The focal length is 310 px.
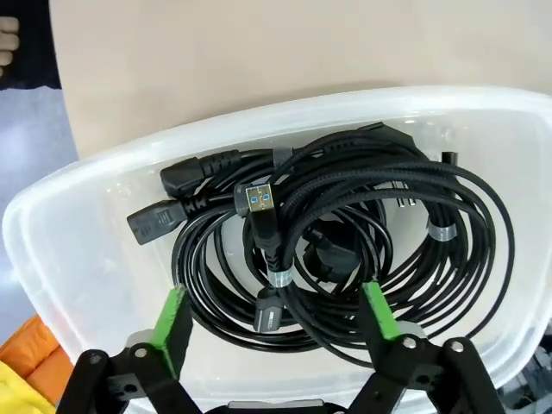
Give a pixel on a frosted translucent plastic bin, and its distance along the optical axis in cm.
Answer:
(70,260), 18.3 cm

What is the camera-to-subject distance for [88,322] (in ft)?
0.627

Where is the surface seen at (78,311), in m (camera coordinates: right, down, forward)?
(-0.140, 0.071, 0.184)

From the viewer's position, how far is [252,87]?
0.210 metres

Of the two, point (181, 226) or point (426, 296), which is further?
point (181, 226)

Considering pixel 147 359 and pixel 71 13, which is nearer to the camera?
pixel 147 359

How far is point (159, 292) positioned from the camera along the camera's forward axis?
268 millimetres

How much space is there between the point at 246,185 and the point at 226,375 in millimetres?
209

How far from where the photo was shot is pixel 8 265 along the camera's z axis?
1425 mm

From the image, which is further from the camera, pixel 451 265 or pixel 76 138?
pixel 76 138

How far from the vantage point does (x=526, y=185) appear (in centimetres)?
22.8

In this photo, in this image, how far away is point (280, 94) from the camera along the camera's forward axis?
0.211m

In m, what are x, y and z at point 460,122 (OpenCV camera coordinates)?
(0.146, -0.071, 0.210)

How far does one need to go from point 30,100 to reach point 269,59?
1.428m

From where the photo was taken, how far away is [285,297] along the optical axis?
186mm

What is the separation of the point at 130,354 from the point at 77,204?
0.145 m

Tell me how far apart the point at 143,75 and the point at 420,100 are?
0.195 meters

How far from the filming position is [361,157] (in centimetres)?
17.5
